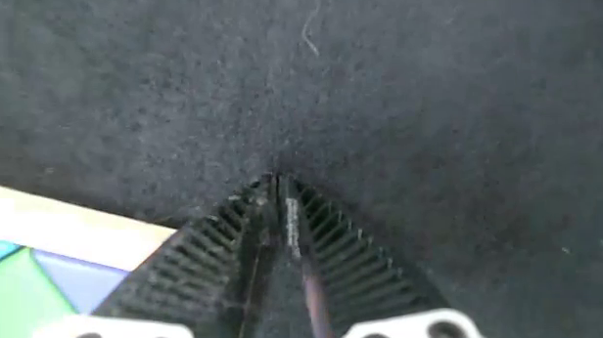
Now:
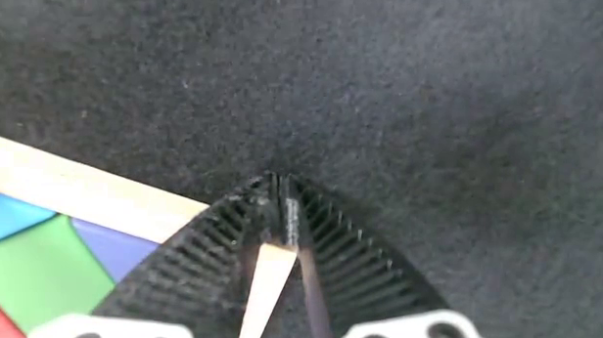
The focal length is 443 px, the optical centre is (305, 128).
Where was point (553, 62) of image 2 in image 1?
[462, 104]
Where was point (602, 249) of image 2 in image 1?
[542, 278]
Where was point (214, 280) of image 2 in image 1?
on the gripper
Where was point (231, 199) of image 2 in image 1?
on the gripper
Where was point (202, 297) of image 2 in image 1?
on the gripper
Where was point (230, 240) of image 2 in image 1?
on the gripper
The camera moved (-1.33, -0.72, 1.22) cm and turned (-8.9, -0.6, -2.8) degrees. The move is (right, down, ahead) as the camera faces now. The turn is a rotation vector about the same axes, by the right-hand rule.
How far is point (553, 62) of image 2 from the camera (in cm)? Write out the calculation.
Match in image 1: (462, 104)
Lens distortion: small
With the camera's turn undone = (462, 104) rotated by (8.9, 0.6, 2.8) degrees = (473, 42)
Disparity in x = 473 − 553 = -80 px
Pixels from centre = 473 − 305 = 168 px
Depth = (focal length × move right − pixels from centre × move ahead) ÷ disparity = (443 × (-1.33) − 168 × 1.22) ÷ (-80) = (-589.19 − 204.96) ÷ (-80) = -794.15 ÷ (-80) = 9.9 cm
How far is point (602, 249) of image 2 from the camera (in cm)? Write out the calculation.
Match in image 1: (542, 278)
Lens distortion: small
With the camera's turn undone = (542, 278) rotated by (8.9, 0.6, 2.8) degrees = (532, 216)
Disparity in x = 532 − 602 = -70 px
Pixels from centre = 532 − 305 = 227 px
Depth = (focal length × move right − pixels from centre × move ahead) ÷ disparity = (443 × (-1.33) − 227 × 1.22) ÷ (-70) = (-589.19 − 276.94) ÷ (-70) = -866.13 ÷ (-70) = 12.4 cm
